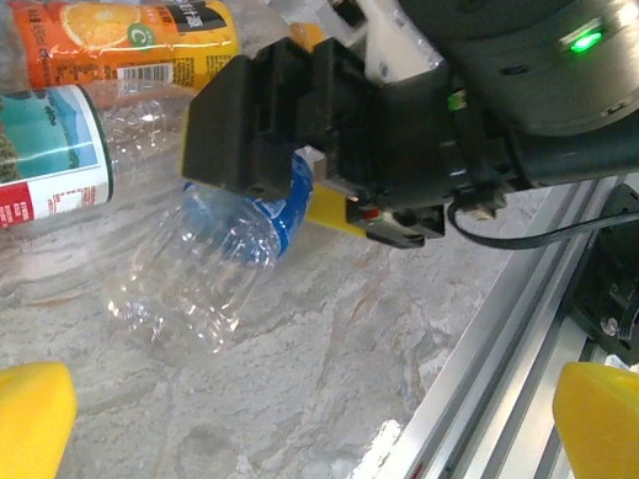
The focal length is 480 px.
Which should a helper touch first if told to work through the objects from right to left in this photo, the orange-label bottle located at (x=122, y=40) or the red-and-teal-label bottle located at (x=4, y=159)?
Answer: the orange-label bottle
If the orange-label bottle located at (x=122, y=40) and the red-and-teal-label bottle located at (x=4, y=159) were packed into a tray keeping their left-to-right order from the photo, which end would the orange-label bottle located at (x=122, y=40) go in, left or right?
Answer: right
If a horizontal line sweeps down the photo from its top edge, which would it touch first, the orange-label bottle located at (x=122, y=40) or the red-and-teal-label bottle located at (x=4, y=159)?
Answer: the orange-label bottle
